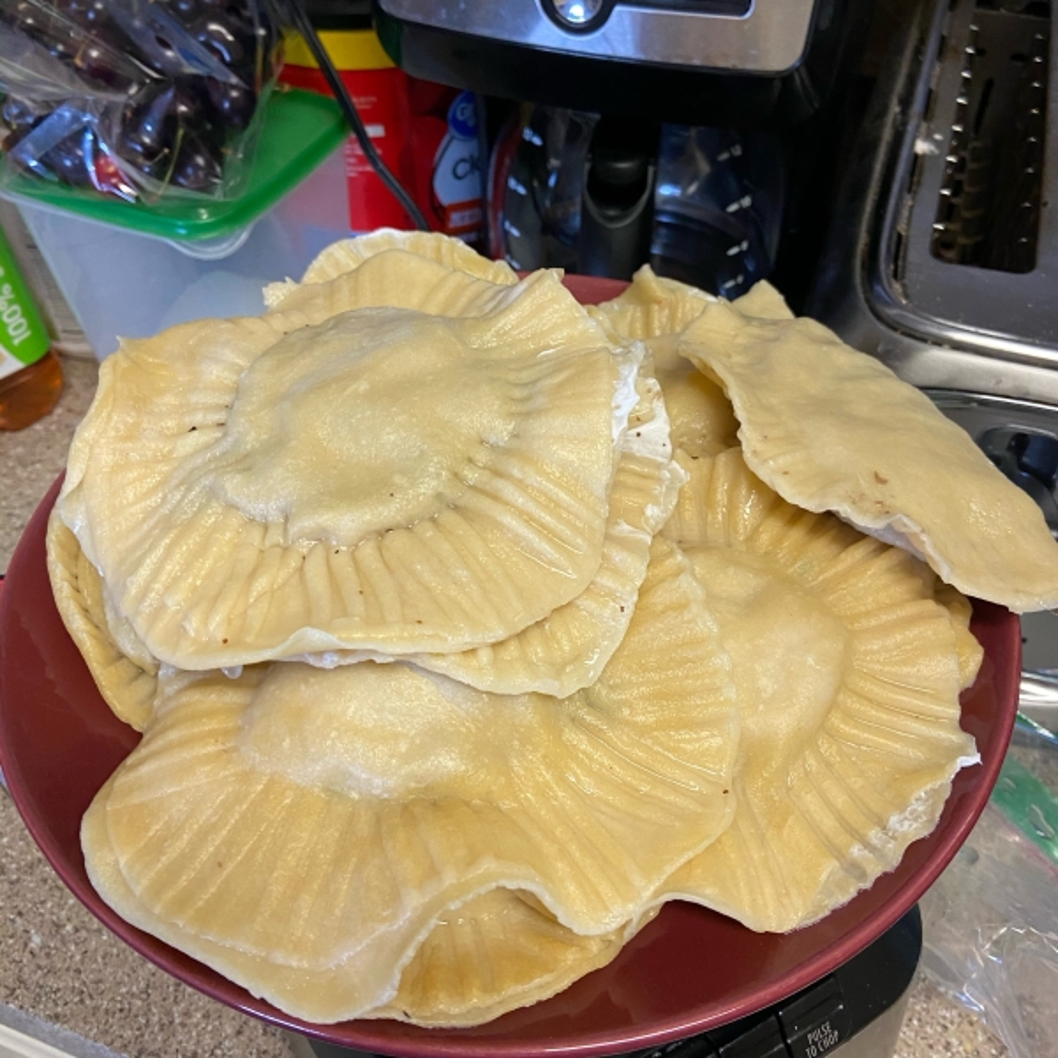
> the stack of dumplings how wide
around 9.7 in
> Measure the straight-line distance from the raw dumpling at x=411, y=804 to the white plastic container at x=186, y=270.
around 11.7 in
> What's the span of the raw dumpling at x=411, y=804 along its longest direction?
around 6.3 in
